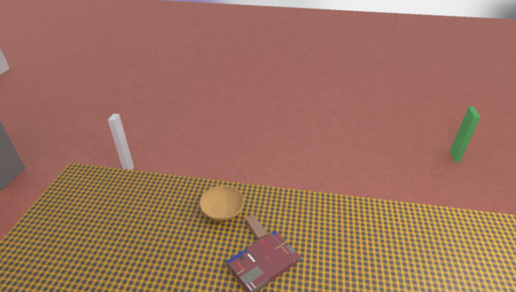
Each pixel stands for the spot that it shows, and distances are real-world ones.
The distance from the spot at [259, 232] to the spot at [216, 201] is 186 mm.
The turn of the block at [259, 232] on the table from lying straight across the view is 62°.
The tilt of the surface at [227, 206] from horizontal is 0°.
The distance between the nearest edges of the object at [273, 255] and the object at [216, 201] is 105 mm.
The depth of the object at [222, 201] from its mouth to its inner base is 35 mm.
